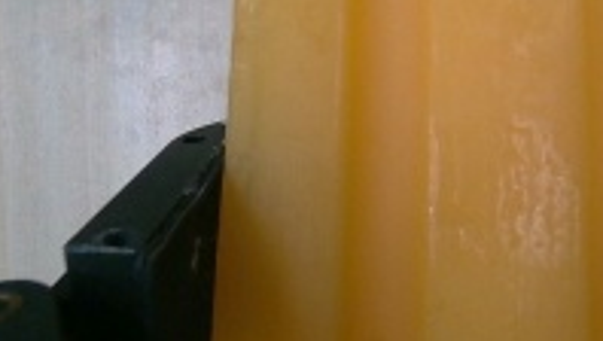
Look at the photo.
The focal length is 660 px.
Input: Depth reading at the surface at (248, 71)?
[A] 84 mm
[B] 53 mm
Output: [A] 84 mm
Input: camera to the surface at (226, 35) distance pls
[A] 201 mm
[B] 112 mm
Output: [A] 201 mm
Input: Please report how much more distance separates the camera from the surface at (132, 65) than from the surface at (516, 235).
[A] 90 mm
[B] 130 mm
Output: [B] 130 mm
Input: Please tell me the depth of the surface at (156, 95) as seen from the camera.
[A] 59 mm
[B] 377 mm
[C] 203 mm
[D] 109 mm
Output: [C] 203 mm
Input: Is the surface at (120, 312) less than 100 mm from the camera?
[A] Yes
[B] No
Output: [A] Yes
Input: From the camera's point of view, is the surface at (400, 220) more than 200 mm away?
[A] Yes
[B] No
Output: [B] No
